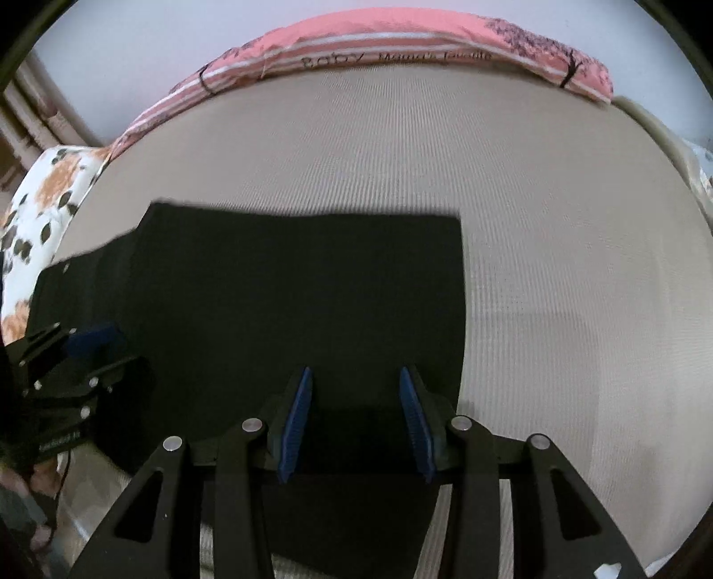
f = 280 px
Looking at this photo, what's the depth of the beige bed at <557, 250>?
A) 58 cm
B) 28 cm
C) 14 cm
D) 120 cm
C) 14 cm
Point <221, 320> nearer to the lens than point <463, 108>?
A) Yes
B) No
A) Yes
What is the depth value of point <297, 491>?
A) 10 cm
B) 7 cm
A) 10 cm
Which of point <545, 201> or point <270, 182> is the shorter distance from the camera?
A) point <270, 182>
B) point <545, 201>
B) point <545, 201>
